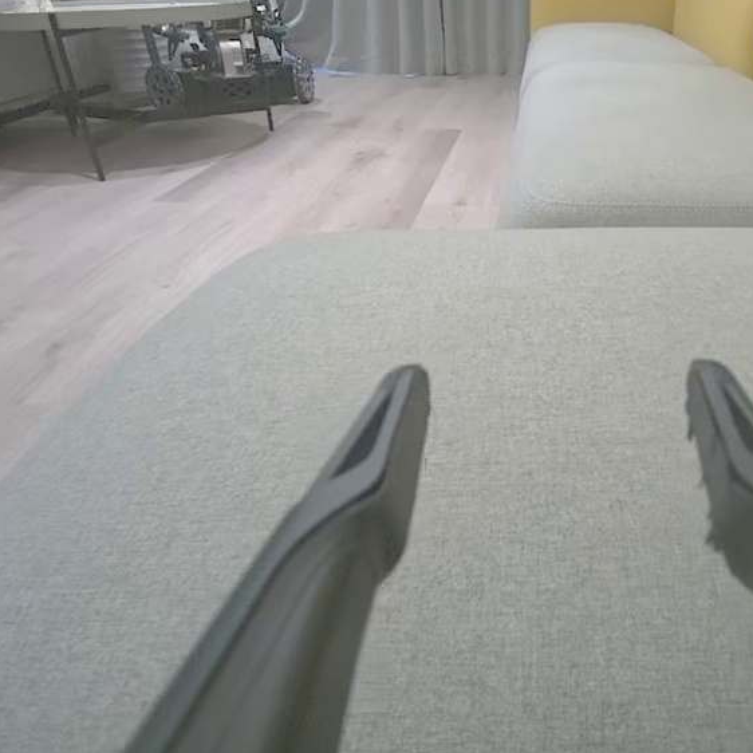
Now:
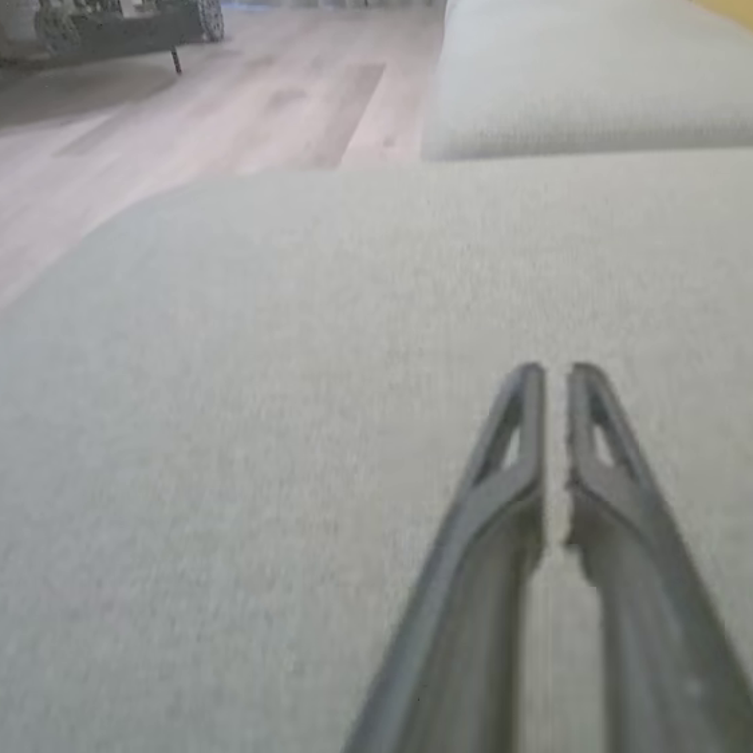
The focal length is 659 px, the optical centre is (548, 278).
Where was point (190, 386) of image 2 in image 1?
[317, 413]
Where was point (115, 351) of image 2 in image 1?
[251, 379]
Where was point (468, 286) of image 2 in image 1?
[553, 342]
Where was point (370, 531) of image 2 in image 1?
[472, 545]
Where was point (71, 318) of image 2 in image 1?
[210, 348]
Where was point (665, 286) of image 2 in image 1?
[731, 352]
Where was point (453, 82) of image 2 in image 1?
[532, 154]
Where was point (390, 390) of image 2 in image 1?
[487, 428]
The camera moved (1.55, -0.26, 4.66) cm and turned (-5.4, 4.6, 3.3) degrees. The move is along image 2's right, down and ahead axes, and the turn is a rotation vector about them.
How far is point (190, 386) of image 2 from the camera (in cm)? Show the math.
In image 1: (317, 413)
Lens distortion: small
Corrected for the turn = (317, 413) rotated by (5.4, -4.6, -3.3) degrees = (267, 367)
Disparity in x = 267 - 190 = 77 px
Pixels from centre = 267 - 548 = -281 px
Depth = (focal length * move right - pixels from centre * move ahead) / disparity = (659 * 1.55 - (-281) * 4.66) / 77 = (1021.45 - (-1309.46)) / 77 = 2330.91 / 77 = 30.3 cm
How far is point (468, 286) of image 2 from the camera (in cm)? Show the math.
In image 1: (553, 342)
Lens distortion: small
Corrected for the turn = (553, 342) rotated by (5.4, -4.6, -3.3) degrees = (502, 281)
Disparity in x = 502 - 468 = 34 px
Pixels from centre = 502 - 548 = -46 px
Depth = (focal length * move right - pixels from centre * move ahead) / disparity = (659 * 1.55 - (-46) * 4.66) / 34 = (1021.45 - (-214.36)) / 34 = 1235.81 / 34 = 36.3 cm
